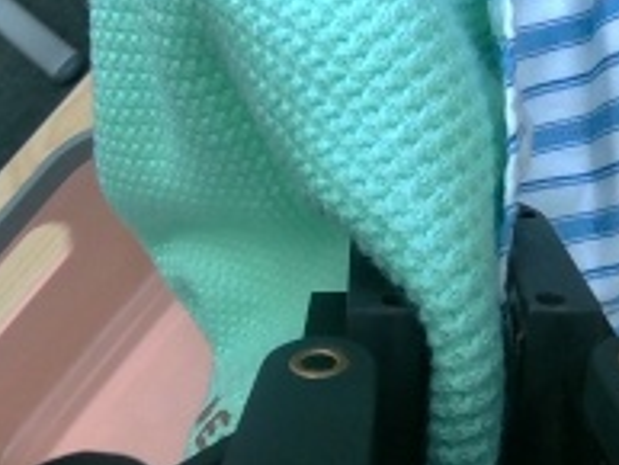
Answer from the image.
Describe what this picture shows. A black gripper is at a textured mint-green cloth, with blue-and-white striped fabric on the right and a pink tray-like container on the left.
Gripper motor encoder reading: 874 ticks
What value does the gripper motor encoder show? 874 ticks
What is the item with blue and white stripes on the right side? It is a piece of striped fabric.
camera to the mint-green knitted cloth @ [328, 123] distance pls
In m, please. About 0.089 meters.
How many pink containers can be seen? There is one pink container.
